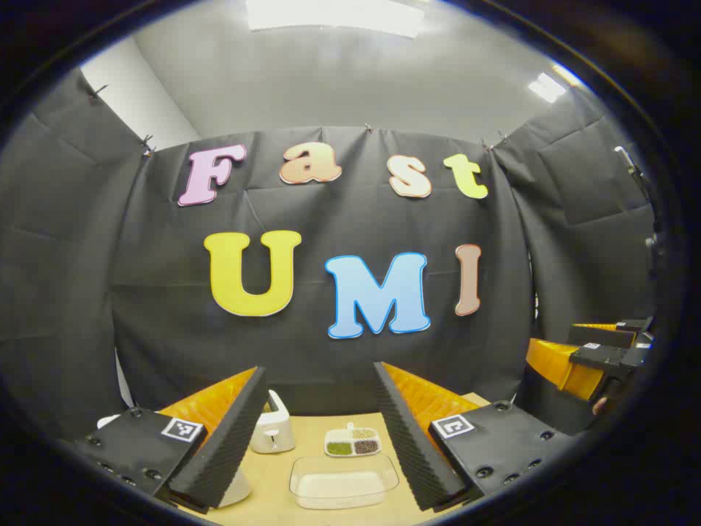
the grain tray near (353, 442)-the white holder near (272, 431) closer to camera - The white holder.
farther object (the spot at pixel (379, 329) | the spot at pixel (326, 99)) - The spot at pixel (326, 99).
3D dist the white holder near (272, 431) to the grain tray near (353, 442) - 27.0 centimetres.
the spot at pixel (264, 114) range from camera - 173.0 centimetres.
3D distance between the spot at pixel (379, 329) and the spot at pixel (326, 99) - 211.5 centimetres.
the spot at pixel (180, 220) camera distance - 75.0 centimetres.
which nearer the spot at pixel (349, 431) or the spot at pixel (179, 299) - The spot at pixel (349, 431).
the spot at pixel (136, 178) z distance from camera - 72.6 centimetres.
